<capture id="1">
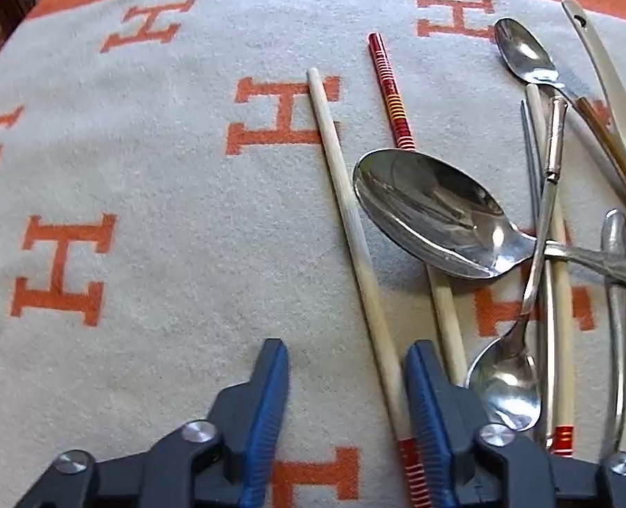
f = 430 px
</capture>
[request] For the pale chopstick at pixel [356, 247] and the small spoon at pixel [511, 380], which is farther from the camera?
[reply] The pale chopstick.
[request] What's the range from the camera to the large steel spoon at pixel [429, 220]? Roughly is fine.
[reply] 13cm.
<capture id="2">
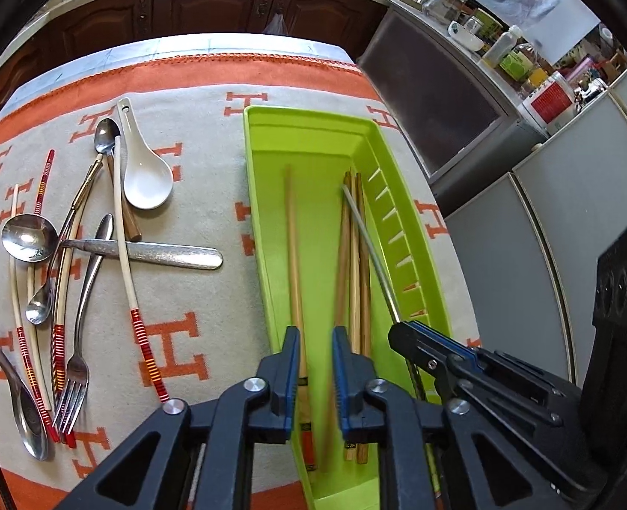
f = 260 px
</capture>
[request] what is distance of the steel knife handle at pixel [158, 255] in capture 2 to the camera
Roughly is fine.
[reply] 16cm.
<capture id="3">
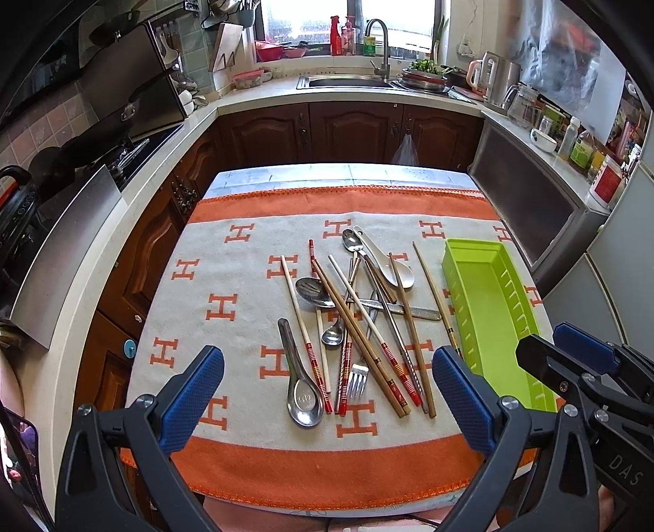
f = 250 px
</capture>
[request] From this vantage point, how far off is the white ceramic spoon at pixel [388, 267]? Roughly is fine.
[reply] 37cm.
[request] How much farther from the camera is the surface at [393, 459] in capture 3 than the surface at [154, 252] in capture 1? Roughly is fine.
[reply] 7cm.
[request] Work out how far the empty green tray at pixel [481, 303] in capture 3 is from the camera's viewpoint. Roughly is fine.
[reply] 33cm.
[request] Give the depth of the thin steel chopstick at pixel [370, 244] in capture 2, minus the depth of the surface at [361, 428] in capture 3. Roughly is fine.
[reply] -4cm.
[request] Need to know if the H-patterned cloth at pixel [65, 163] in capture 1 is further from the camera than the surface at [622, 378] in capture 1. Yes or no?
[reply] Yes.
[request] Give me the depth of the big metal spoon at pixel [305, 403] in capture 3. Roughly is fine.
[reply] 26cm.
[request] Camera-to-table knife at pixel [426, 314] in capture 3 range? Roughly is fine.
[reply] 32cm.
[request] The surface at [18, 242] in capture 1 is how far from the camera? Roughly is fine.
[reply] 15cm.
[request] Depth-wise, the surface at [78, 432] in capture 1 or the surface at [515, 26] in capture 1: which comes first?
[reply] The surface at [78, 432] in capture 1.
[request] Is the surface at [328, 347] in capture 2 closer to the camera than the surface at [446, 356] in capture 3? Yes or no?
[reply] No.
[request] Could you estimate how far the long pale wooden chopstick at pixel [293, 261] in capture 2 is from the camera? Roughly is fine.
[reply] 18cm.
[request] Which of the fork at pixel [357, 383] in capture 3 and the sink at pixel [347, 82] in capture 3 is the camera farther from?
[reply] The sink.
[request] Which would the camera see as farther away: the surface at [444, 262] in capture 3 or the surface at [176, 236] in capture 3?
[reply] The surface at [176, 236] in capture 3.
